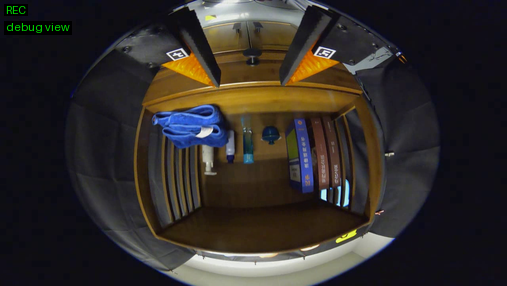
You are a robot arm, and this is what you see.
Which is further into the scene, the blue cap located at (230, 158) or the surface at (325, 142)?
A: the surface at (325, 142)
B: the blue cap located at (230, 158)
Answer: B
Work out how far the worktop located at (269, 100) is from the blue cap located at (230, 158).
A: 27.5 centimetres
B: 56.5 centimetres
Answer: A
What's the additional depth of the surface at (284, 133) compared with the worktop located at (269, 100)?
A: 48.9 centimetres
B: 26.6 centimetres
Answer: B
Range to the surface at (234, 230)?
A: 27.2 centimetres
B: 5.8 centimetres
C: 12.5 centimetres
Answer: A
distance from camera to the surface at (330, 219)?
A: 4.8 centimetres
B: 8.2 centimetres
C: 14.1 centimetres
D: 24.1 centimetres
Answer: D
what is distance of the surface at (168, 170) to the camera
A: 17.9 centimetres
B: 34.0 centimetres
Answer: B
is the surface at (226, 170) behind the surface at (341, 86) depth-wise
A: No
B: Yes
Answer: B
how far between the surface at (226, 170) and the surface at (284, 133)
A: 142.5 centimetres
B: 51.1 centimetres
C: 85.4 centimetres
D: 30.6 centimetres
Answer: D
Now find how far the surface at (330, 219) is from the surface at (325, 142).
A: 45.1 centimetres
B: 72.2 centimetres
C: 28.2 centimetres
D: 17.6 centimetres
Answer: C
